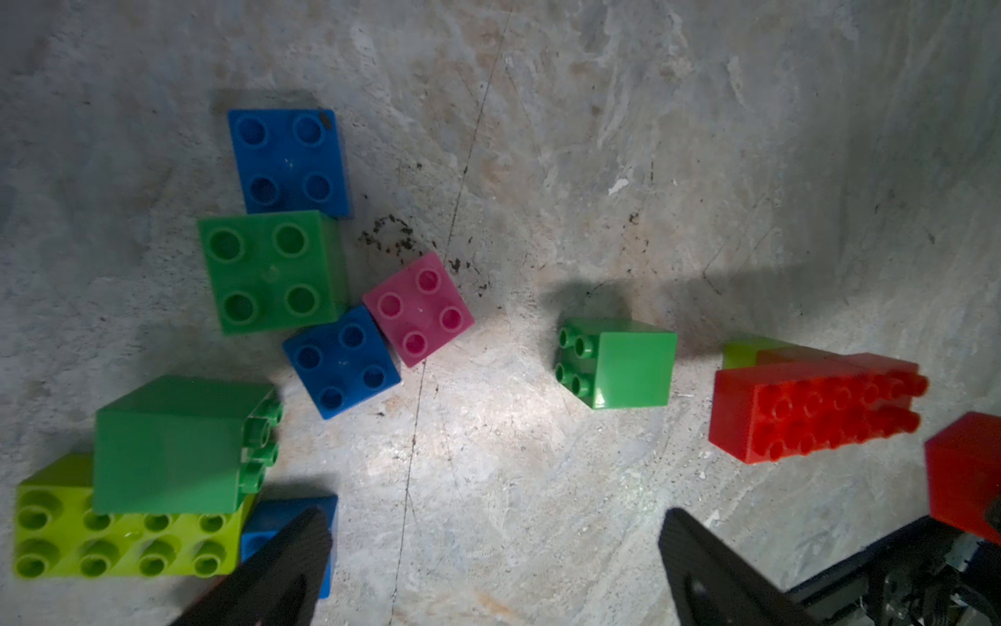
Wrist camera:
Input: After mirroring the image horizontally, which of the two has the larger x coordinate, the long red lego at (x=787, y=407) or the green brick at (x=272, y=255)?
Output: the green brick
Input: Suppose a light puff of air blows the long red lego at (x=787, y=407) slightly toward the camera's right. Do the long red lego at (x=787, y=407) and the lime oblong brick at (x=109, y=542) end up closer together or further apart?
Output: further apart
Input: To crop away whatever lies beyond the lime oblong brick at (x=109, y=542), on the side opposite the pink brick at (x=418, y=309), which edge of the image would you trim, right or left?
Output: left
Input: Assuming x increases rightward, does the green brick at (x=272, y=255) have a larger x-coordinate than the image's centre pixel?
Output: no
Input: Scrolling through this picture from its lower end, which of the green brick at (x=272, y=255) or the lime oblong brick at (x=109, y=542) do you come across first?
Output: the lime oblong brick
